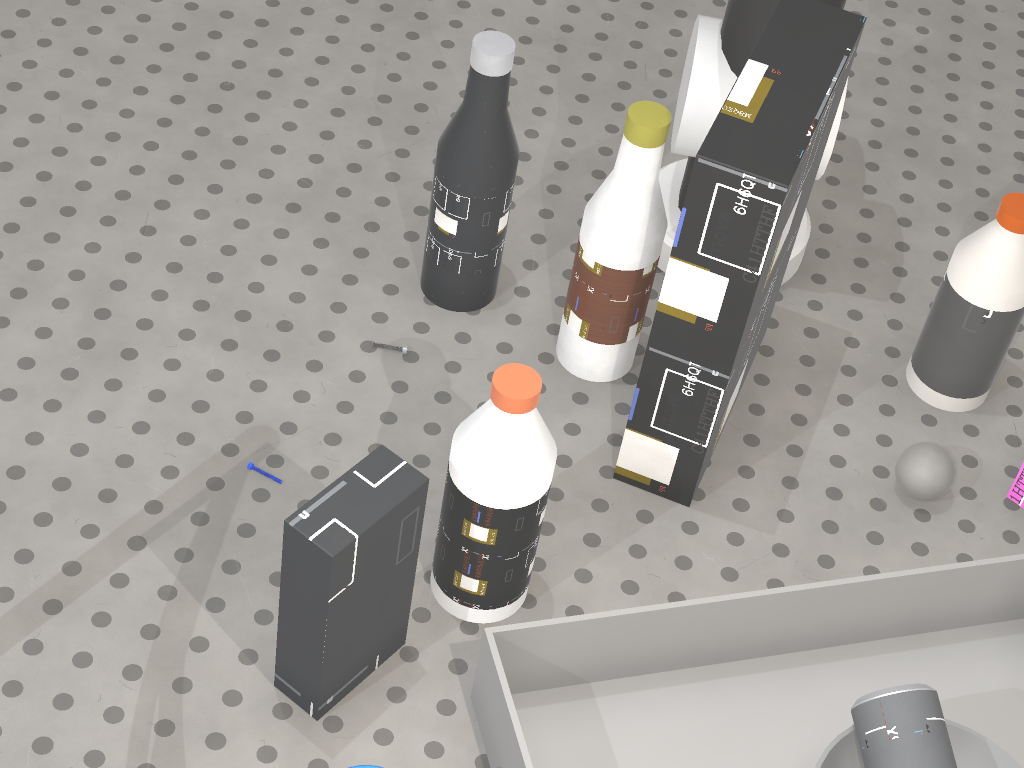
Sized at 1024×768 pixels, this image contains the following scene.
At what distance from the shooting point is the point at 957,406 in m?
1.405

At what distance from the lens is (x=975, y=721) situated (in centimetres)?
120.8

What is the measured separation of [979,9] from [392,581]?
3.262 feet

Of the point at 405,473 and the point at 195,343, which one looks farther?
the point at 195,343

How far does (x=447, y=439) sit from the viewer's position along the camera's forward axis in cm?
132.3

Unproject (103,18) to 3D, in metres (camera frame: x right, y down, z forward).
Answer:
(-0.359, -0.321, 1.612)

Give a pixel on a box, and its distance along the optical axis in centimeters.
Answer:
[735, 243], 113.5 centimeters

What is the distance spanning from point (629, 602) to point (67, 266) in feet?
1.651

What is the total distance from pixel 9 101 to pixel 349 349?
389mm

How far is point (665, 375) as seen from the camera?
1231 millimetres

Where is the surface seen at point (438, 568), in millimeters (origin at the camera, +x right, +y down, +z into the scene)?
(-48, 121, 1204)

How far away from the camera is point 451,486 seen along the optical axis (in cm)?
114.4

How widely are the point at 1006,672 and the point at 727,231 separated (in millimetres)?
368

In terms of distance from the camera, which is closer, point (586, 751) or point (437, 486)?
point (586, 751)

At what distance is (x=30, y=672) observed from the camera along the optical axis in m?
1.144

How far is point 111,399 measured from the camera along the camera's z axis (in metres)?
1.308

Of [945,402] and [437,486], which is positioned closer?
[437,486]

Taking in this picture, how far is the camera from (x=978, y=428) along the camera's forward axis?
4.595 ft
